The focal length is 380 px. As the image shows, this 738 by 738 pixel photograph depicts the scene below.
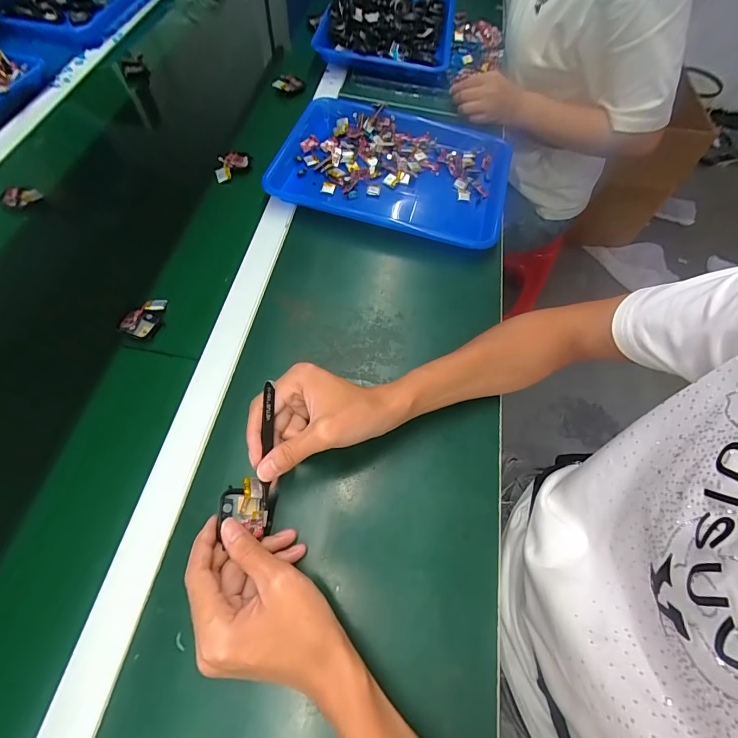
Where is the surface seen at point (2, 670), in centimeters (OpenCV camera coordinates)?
(-31.5, 26.0, 32.3)

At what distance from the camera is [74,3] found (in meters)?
0.723

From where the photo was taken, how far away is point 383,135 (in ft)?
1.976

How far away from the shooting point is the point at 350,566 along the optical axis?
338 mm

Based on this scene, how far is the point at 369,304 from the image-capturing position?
1.545 feet

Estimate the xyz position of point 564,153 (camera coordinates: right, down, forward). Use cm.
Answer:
(39.5, -43.6, 75.9)

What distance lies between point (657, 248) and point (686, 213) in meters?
0.248

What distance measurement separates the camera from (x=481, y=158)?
599 millimetres

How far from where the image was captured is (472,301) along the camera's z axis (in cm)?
47.6

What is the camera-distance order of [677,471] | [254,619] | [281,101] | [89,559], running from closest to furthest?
[254,619] < [677,471] < [89,559] < [281,101]

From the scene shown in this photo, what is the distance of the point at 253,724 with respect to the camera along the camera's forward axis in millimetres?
285

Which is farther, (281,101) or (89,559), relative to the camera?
(281,101)

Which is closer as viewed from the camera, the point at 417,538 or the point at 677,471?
the point at 677,471

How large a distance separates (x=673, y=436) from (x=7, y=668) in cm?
59.8

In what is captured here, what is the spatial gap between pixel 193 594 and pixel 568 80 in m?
0.839

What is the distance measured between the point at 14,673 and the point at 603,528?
0.549 m

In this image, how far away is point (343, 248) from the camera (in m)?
0.522

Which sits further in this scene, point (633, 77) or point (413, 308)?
point (633, 77)

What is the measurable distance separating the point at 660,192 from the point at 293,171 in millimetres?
1418

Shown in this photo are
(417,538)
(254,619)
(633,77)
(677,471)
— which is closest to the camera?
(254,619)

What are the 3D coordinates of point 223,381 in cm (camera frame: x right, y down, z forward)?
(-15.7, 1.3, 40.7)

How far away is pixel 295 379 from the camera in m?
0.320

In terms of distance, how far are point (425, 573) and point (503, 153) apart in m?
0.613
